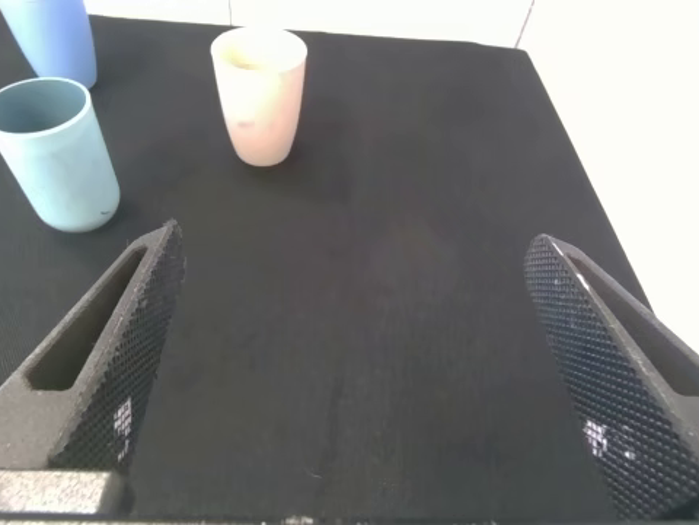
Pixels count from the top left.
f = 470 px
- which is deeper the cream-beige cup @ (x=258, y=95) or the blue cup @ (x=50, y=35)
- the blue cup
- Determine whether the teal cup @ (x=51, y=153) is narrower than 3 centimetres. Write 1 for yes and 0 for no.
- 0
- please estimate depth for the teal cup @ (x=51, y=153)
- 32 centimetres
- Tell me the distance between the blue cup @ (x=50, y=35) and the teal cup @ (x=51, y=153).
- 21 centimetres
